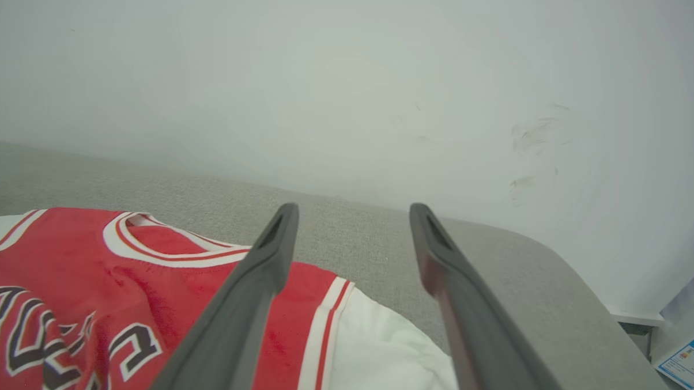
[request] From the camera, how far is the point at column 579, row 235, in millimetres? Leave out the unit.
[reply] 566
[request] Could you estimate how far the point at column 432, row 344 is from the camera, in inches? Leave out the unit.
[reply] 8.6
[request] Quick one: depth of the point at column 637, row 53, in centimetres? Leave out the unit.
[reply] 40.9
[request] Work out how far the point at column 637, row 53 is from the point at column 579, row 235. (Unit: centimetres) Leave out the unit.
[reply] 34.4
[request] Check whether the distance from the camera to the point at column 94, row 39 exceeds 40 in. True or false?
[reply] false
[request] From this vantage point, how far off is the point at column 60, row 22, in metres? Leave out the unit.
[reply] 0.471
